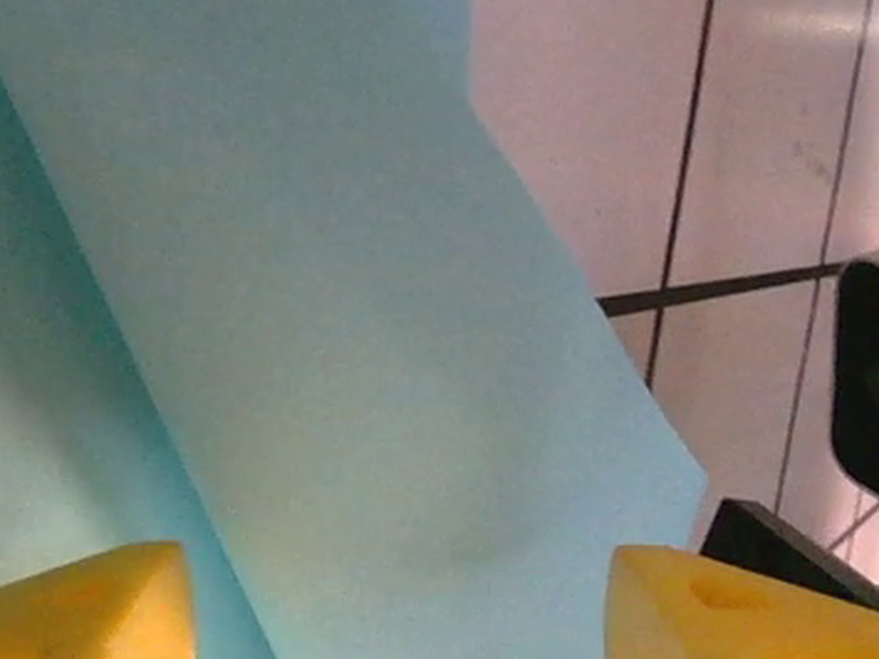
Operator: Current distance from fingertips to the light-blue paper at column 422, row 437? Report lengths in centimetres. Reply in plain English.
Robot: Measured at the fingertips, my distance to the light-blue paper at column 422, row 437 is 1.6 centimeters.
